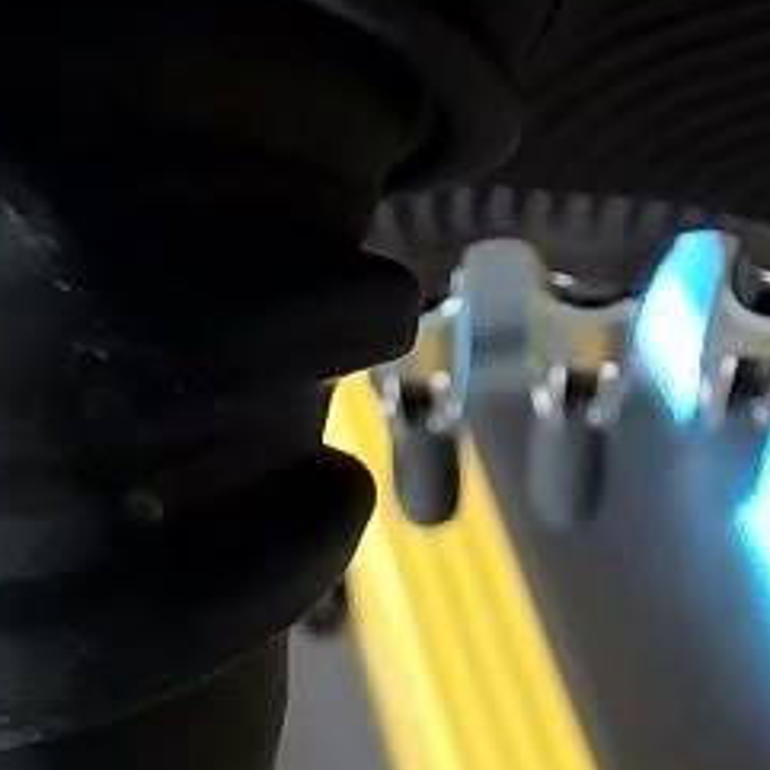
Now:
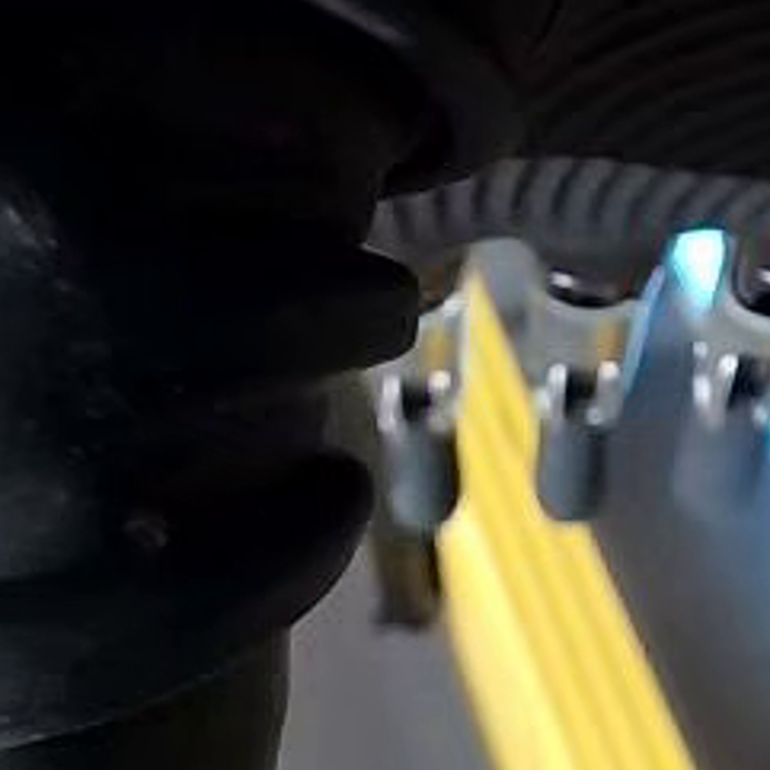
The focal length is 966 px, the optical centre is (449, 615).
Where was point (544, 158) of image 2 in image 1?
on the gripper
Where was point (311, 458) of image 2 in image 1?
on the gripper
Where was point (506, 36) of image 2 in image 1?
on the gripper
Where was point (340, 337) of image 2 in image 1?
on the gripper
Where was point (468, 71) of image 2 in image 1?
on the gripper
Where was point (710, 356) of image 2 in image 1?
on the gripper
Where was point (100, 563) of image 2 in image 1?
on the gripper
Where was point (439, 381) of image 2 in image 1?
on the gripper
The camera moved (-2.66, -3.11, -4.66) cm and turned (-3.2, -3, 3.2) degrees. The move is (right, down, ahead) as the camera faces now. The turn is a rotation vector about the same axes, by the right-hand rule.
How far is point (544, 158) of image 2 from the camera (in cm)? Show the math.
In image 1: it moves with the camera, so can't triangulate
Depth ≈ 9.0 cm
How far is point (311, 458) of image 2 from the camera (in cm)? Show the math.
In image 1: it moves with the camera, so can't triangulate
Depth ≈ 6.8 cm
